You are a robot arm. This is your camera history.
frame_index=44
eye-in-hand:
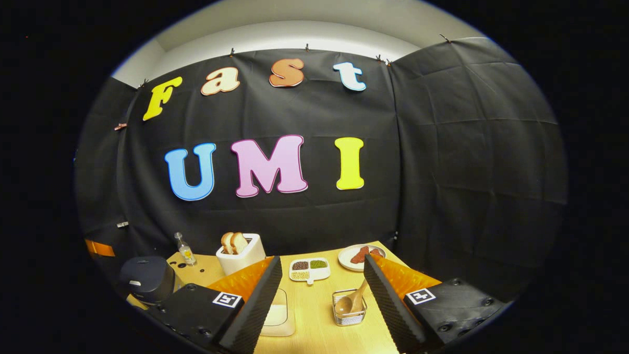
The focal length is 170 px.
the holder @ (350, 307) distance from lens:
0.28 m
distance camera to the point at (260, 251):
0.61 m
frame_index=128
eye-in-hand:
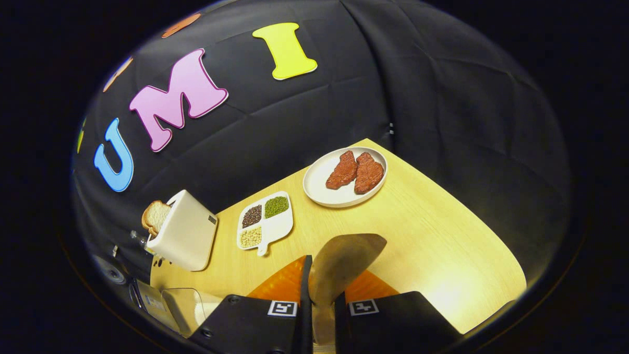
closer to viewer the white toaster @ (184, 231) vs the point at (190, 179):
The white toaster @ (184, 231)
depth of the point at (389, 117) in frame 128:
0.72 m
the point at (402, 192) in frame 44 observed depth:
1.00 m
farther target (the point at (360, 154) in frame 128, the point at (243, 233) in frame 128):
The point at (360, 154) in frame 128
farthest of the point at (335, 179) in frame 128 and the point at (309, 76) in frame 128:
The point at (309, 76) in frame 128
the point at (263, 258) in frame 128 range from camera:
0.29 m
